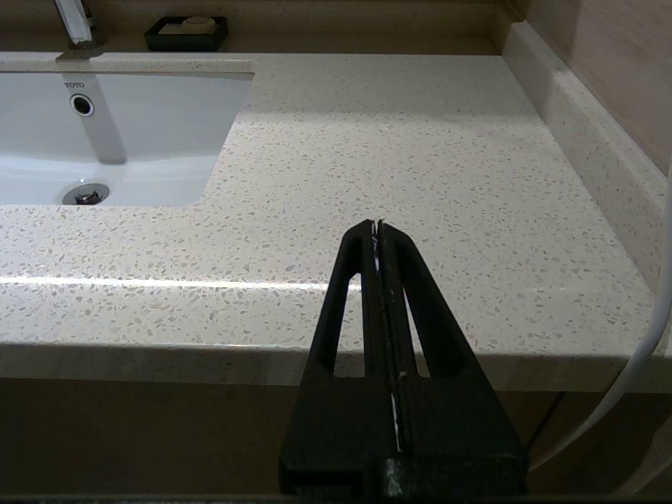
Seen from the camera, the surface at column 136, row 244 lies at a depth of 30.0 centimetres.
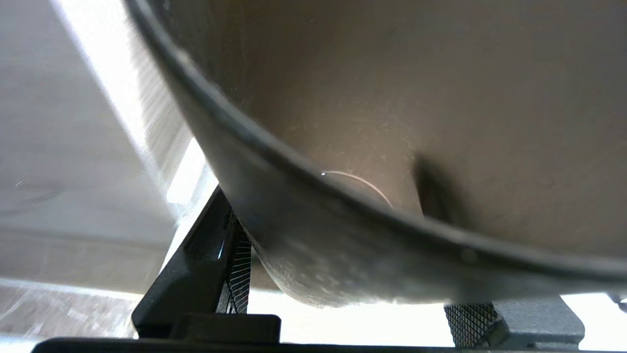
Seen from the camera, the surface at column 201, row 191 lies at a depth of 26.8 centimetres.
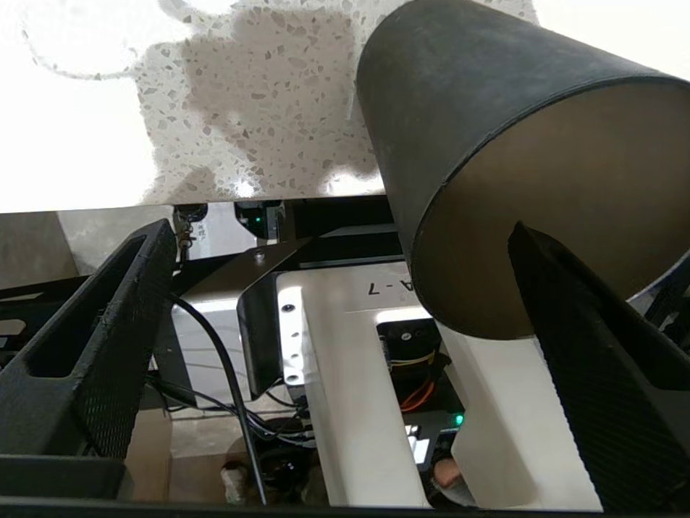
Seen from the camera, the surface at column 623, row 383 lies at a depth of 8.2 centimetres.
